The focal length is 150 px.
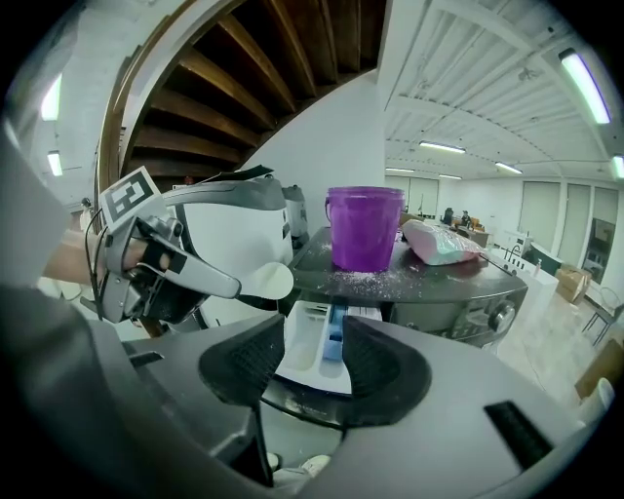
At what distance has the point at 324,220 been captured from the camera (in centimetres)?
168.7

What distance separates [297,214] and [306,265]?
37.59 inches

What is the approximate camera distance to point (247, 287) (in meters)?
0.164

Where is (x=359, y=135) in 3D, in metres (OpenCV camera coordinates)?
(0.485, -1.139, 1.309)

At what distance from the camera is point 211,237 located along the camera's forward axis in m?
0.397

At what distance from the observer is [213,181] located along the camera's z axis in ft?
1.592

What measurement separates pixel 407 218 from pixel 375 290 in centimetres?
110.4

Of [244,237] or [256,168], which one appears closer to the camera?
[244,237]

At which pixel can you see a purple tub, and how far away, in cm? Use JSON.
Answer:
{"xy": [367, 229], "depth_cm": 25.8}

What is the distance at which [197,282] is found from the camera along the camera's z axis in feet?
0.396

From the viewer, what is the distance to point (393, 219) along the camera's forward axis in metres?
0.257

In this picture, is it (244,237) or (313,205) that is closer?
(244,237)

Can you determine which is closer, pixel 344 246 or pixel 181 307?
pixel 181 307

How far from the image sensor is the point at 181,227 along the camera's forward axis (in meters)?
0.164

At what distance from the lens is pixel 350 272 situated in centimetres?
29.0

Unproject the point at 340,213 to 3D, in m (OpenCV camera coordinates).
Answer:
(0.052, -0.058, 0.274)

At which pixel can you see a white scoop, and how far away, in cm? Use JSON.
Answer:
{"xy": [262, 282], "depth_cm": 17.3}

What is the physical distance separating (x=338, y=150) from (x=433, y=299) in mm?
1616

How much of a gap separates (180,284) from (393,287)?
29.4 cm
